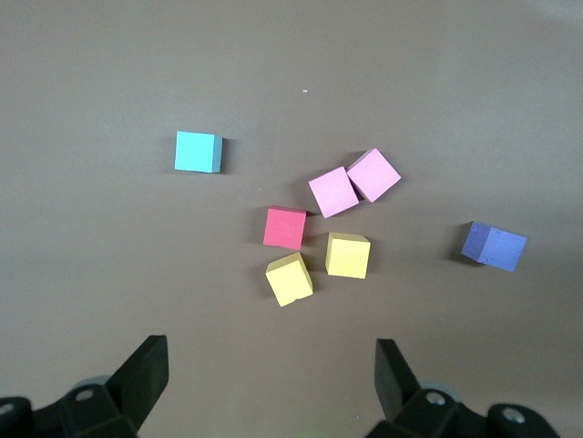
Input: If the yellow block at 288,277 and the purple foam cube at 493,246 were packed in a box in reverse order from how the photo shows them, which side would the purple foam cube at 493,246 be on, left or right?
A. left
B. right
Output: A.
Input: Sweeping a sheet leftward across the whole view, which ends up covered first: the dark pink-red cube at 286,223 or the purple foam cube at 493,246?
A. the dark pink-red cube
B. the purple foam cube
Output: B.
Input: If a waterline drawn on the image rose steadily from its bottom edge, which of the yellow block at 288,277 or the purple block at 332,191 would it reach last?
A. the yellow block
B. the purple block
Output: B.
